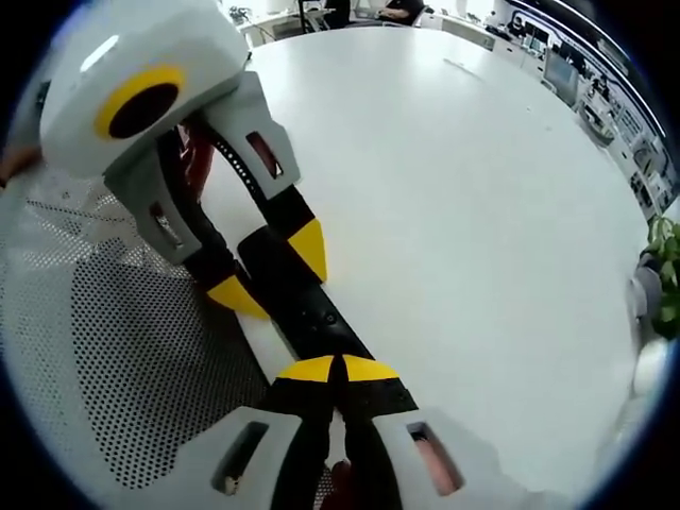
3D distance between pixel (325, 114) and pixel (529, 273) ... 0.294m
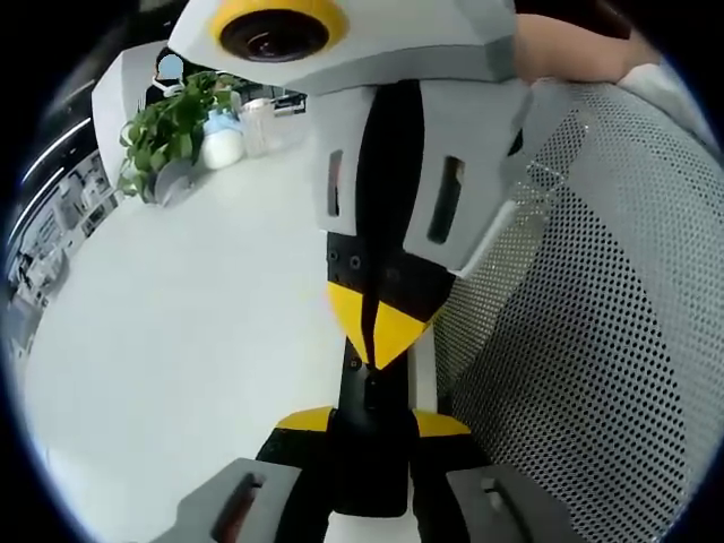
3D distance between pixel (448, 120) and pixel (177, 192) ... 0.596m
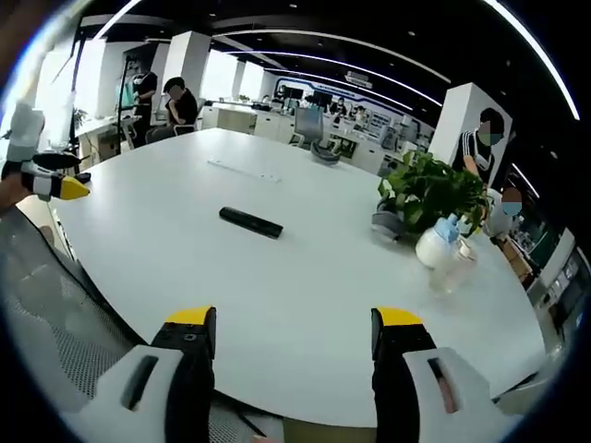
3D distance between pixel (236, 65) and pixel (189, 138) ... 5.021m
